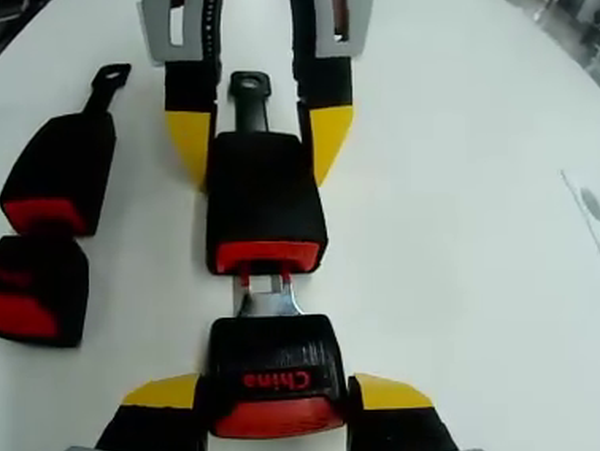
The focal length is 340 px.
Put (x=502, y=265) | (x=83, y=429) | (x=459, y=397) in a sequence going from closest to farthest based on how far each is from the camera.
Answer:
(x=83, y=429), (x=459, y=397), (x=502, y=265)

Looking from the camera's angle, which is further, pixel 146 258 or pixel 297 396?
pixel 146 258

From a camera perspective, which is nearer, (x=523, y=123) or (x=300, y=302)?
(x=300, y=302)

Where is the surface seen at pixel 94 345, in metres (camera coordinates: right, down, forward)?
(-0.090, 0.053, 0.122)

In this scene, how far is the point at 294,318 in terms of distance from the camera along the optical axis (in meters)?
0.13

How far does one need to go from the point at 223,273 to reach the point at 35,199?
3.80 inches

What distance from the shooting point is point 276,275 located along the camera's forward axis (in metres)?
0.15

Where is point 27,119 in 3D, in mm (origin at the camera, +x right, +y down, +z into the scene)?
(-203, -84, 184)

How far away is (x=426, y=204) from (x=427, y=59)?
20.6 cm

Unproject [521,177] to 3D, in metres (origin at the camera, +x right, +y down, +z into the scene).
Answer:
(0.198, -0.044, 0.251)

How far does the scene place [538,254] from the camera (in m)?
0.21

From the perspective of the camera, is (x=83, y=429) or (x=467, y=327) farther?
(x=467, y=327)

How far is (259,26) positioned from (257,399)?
0.32 metres

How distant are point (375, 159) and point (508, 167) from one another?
13.9cm

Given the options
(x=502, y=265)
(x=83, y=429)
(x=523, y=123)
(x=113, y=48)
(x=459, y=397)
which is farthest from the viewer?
(x=523, y=123)

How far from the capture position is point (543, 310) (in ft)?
0.60

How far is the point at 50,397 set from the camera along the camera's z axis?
10.2cm

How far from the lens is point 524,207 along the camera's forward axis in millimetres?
232

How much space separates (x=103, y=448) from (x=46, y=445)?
8.2cm

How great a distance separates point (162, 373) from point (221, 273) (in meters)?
0.05

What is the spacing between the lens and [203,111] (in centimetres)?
13.8

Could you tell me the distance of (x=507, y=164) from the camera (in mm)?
253

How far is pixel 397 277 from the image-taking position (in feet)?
0.57
